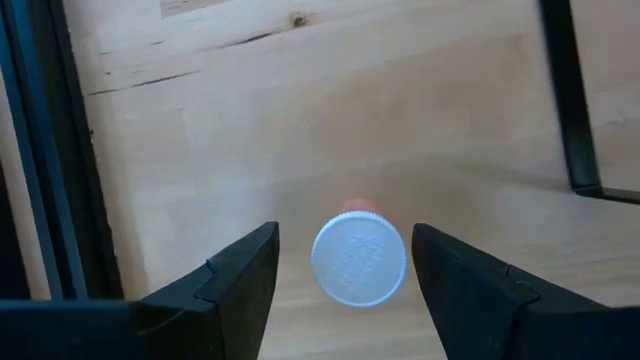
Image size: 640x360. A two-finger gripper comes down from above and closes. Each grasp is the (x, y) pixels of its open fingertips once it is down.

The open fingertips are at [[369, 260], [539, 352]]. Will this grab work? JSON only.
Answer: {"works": false, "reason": "finger_hits_object"}

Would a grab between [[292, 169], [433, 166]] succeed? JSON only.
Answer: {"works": false, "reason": "slips"}

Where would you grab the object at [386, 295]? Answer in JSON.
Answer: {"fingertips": [[297, 230], [426, 241]]}

